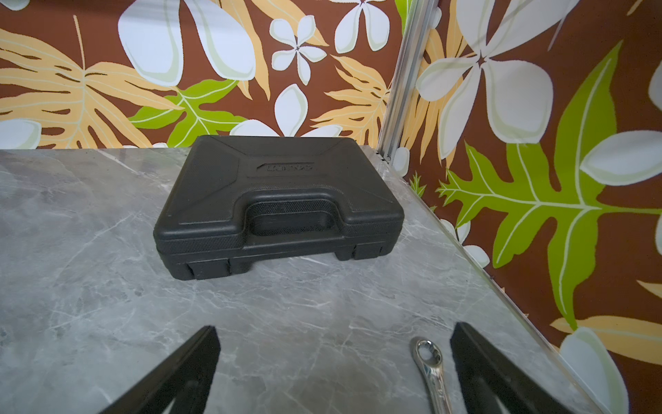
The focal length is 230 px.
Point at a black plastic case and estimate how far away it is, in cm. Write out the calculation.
Pixel: (267, 197)
Edge pixels: (161, 212), (385, 184)
Size in pixels = √((385 − 161)² + (212 − 184)²) = 226 px
True size ≈ 22.3 cm
Depth = focal length × true size / size in pixels = 230 × 22.3 / 226 = 22.7 cm
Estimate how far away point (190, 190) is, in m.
0.223
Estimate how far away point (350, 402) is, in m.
0.169
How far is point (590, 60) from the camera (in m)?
0.216
